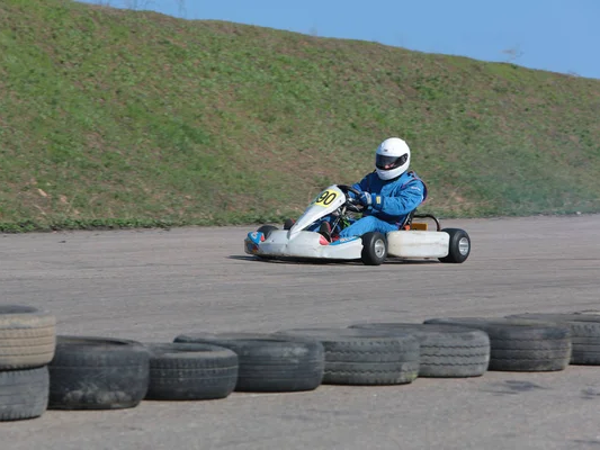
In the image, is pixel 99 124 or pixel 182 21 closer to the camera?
pixel 99 124

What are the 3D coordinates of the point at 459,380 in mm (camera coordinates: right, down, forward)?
(904, 881, 13560)

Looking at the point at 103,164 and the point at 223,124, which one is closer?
the point at 103,164

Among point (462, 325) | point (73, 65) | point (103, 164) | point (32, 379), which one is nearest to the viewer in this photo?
point (32, 379)

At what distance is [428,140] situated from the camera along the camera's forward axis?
78.7m

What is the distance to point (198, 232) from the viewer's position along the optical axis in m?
42.7

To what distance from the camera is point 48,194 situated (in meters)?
47.1

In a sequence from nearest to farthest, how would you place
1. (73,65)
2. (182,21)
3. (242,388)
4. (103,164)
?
(242,388) → (103,164) → (73,65) → (182,21)

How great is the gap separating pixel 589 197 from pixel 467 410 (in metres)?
63.7

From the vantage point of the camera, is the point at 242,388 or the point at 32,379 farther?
the point at 242,388

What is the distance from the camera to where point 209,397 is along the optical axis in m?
11.7

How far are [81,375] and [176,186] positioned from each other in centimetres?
4259

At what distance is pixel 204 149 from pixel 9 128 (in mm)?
9152

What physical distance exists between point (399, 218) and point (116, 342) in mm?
18261

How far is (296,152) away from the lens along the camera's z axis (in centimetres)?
6669

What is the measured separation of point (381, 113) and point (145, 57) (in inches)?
525

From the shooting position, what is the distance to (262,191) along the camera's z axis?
188 ft

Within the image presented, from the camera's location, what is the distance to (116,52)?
67.2 m

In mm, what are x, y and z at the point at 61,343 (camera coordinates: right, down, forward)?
(-1158, 576, 11626)

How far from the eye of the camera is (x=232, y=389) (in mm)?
11858

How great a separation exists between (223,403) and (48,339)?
1.42m

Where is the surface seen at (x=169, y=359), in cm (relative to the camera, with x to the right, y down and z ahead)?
(-63, 65, 1151)

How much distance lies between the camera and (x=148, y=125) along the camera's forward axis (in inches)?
2354
